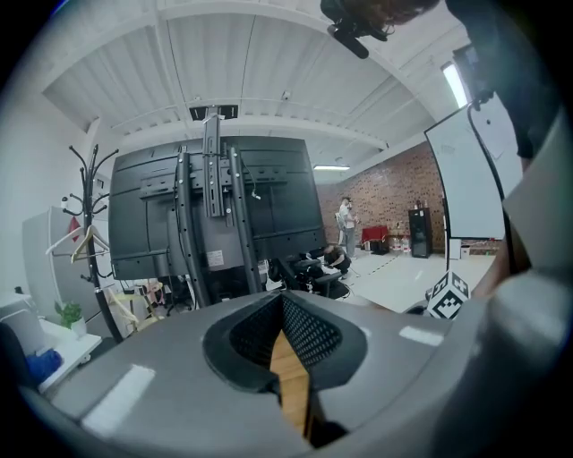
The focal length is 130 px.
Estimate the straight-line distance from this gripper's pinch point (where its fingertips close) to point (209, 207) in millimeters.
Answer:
490

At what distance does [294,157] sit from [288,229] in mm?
409

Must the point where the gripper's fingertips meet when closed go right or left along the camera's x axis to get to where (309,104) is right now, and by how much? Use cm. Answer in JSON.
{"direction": "right", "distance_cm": 37.0}

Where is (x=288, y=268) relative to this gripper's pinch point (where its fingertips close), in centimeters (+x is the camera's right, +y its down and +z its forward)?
(3.2, 30.9, 105.5)

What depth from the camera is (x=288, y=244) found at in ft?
2.066

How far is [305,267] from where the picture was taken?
5.140ft

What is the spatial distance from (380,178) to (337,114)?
211.9 cm

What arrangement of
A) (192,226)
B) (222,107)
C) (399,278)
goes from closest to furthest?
(192,226) < (222,107) < (399,278)

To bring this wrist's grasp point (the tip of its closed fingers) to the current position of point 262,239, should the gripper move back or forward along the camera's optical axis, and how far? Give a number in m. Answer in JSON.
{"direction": "forward", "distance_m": 0.496}

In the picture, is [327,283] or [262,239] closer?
[262,239]

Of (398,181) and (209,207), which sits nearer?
(209,207)

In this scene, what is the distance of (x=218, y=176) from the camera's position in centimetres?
49.6

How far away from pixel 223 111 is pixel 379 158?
12.744 feet

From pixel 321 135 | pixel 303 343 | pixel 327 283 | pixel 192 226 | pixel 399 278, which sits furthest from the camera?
pixel 321 135

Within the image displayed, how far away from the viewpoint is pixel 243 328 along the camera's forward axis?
6.7cm

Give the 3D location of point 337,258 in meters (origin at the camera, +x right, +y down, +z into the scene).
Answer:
(0.950, 0.543, 2.305)

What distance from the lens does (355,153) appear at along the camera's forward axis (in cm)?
307.1

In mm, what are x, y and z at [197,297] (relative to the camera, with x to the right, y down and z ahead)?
(-312, 251, 407)

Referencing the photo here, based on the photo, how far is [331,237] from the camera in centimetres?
443.2

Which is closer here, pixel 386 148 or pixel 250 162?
pixel 250 162

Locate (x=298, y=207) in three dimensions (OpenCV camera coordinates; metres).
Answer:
(0.074, -0.103, 0.689)

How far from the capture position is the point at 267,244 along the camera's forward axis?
23.84 inches

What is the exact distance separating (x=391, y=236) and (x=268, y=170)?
3663 mm

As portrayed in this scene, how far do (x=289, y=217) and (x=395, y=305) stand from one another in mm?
1704

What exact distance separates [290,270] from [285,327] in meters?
1.121

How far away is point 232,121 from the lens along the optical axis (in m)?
1.595

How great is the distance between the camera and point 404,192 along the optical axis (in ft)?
8.227
